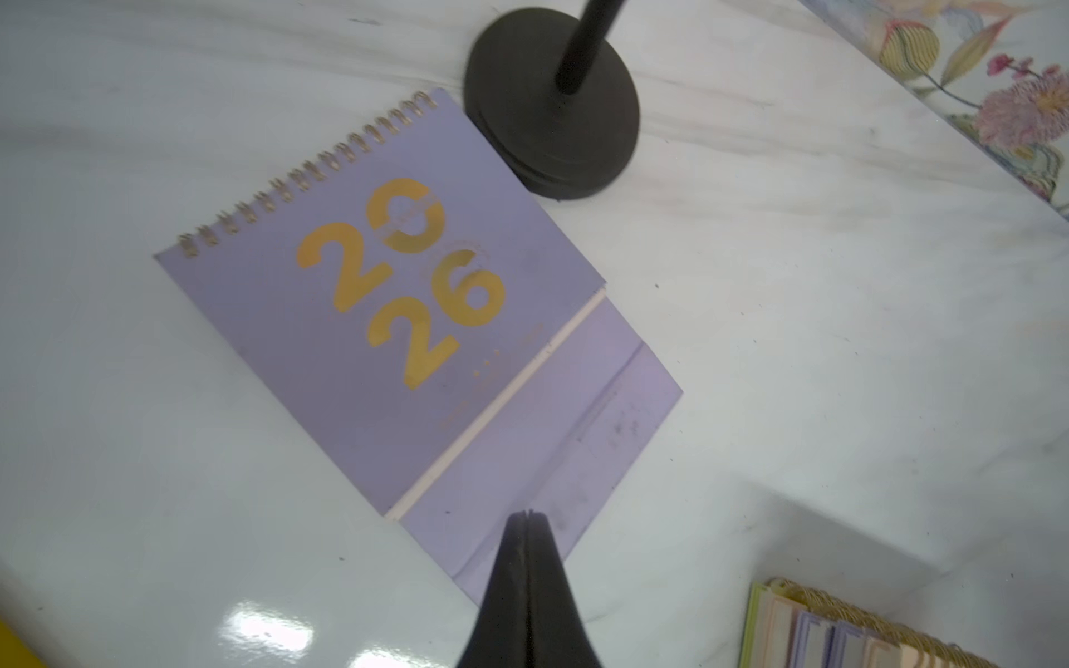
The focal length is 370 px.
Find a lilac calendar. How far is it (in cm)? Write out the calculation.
Location: (395, 286)
Opposite edges: (295, 169), (590, 520)
Apparent size = √((590 − 295)² + (520 − 169)²) = 459 px
Actual size ≈ 21.4 cm
Distance = focal length × actual size / apparent size = 370 × 21.4 / 459 = 17.3 cm
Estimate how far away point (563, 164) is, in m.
0.21
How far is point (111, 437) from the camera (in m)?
0.15
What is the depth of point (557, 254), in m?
0.20
